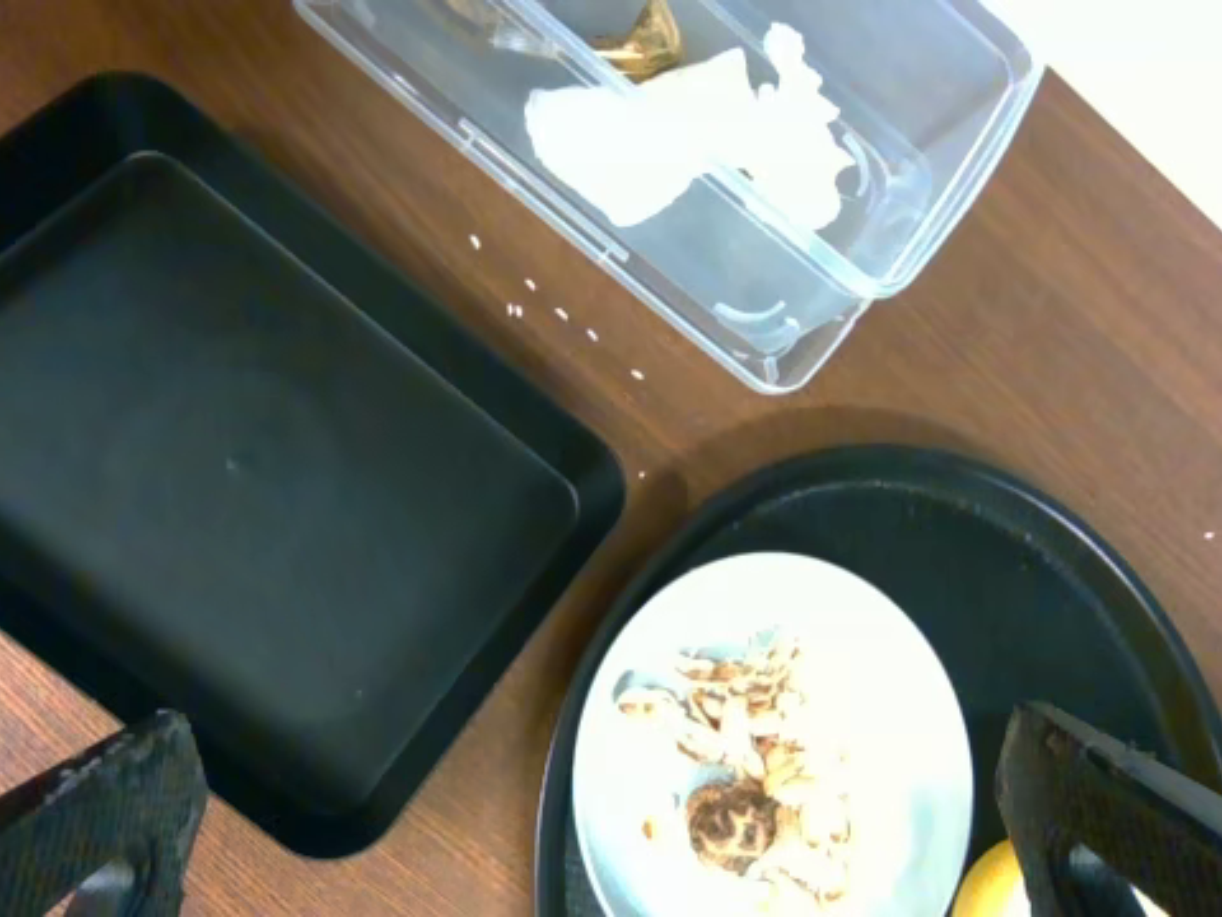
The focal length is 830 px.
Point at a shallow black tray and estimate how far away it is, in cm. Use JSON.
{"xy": [151, 416], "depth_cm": 32.9}
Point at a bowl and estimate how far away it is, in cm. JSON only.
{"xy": [749, 599], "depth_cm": 37.2}
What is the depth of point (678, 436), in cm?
39.6
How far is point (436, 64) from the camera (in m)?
0.399
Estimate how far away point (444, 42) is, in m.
0.396
